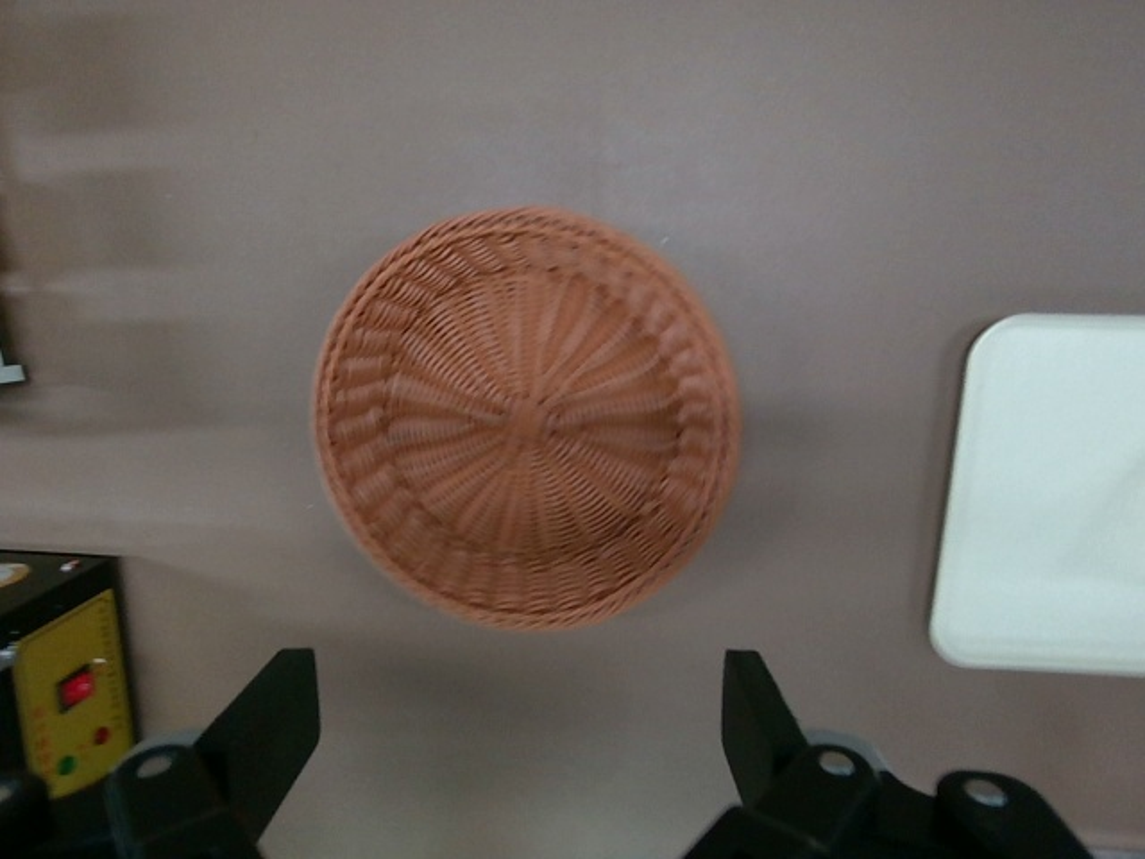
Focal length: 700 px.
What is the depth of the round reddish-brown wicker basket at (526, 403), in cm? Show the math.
Real size: about 28.7 cm
Opposite edges: (315, 417), (737, 417)
Size in the image = 737 - 315 = 422 px
Depth = focal length * real size / size in the image = 700 * 28.7 / 422 = 47.6 cm
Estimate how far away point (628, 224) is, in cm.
48.5
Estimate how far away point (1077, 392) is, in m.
0.484
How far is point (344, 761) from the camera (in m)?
0.599
